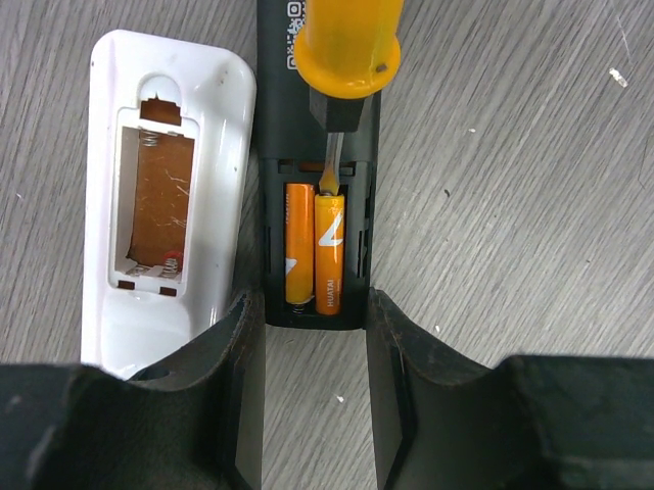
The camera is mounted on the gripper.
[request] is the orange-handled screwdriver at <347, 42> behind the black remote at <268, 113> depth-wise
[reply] no
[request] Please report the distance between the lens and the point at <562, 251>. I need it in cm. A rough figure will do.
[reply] Looks like 15 cm.
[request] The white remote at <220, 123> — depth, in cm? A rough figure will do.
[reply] Its depth is about 12 cm.
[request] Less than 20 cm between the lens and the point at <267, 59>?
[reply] yes
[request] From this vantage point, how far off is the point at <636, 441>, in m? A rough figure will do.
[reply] It's roughly 0.03 m from the lens.
